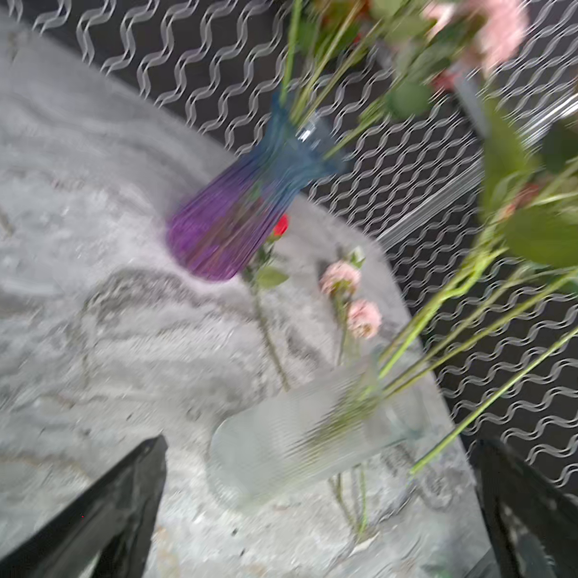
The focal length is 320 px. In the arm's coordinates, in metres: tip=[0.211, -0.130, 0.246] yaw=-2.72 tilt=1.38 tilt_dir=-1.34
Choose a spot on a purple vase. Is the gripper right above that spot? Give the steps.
Purple vase: at (226, 221)
Where the gripper would land: (53, 568)
Error right in the picture ≈ 0.000 m
Error up in the picture ≈ 0.269 m
Picture right, in the arm's axes = (cos(yaw), sin(yaw)) = (cos(-2.72), sin(-2.72)) = (-0.912, -0.409)
Picture up, in the arm's axes = (-sin(yaw), cos(yaw)) = (0.409, -0.912)
Move = error right × picture right + error up × picture up = 0.000 × (-0.912, -0.409) + 0.269 × (0.409, -0.912) = (0.110, -0.245) m
New position = tip + move = (0.211, -0.130) + (0.110, -0.245) = (0.321, -0.375) m
Length of the move = √(0.110² + (-0.245)²) = 0.269 m
Lined up (within 0.02 m)? 0.269 ≥ 0.02, so no
